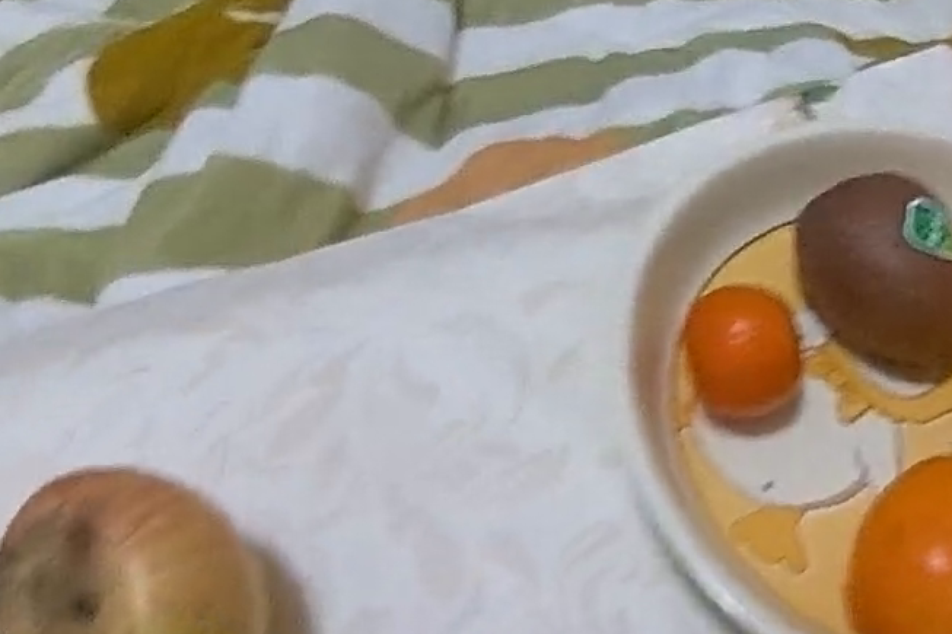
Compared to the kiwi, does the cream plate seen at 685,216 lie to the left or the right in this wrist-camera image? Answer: left
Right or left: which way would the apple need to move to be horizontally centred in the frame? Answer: right
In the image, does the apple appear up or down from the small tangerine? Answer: down
